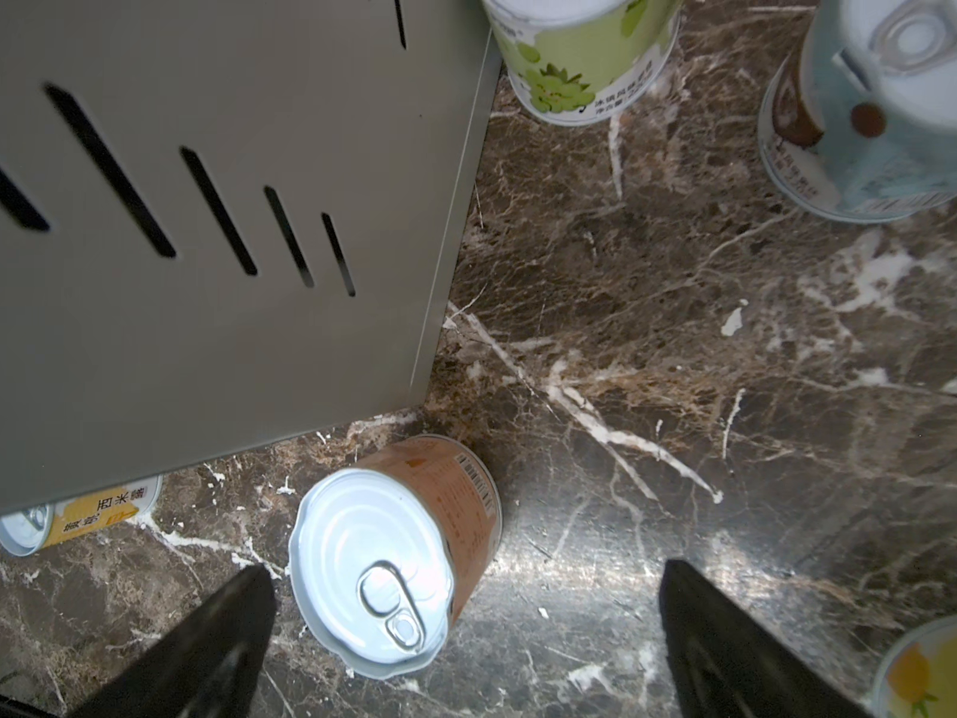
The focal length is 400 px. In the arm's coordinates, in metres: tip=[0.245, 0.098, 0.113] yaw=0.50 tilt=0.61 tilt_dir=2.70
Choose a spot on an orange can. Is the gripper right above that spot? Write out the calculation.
Orange can: pixel (389, 560)
Spot straight below the gripper: (544, 471)
Error right in the image ≈ -0.047 m
Error up in the image ≈ -0.021 m
Image right, in the arm's axes = (cos(yaw), sin(yaw)) = (cos(0.50), sin(0.50)) = (0.878, 0.479)
Image up, in the arm's axes = (-sin(yaw), cos(yaw)) = (-0.479, 0.878)
Move = error right × image right + error up × image up = -0.047 × (0.878, 0.479) + (-0.021) × (-0.479, 0.878) = (-0.031, -0.041) m
Target = tip + move = (0.245, 0.098) + (-0.031, -0.041) = (0.214, 0.057) m
Length of the move = √((-0.031)² + (-0.041)²) = 0.051 m
Lined up (within 0.02 m)? 0.051 ≥ 0.02, so no
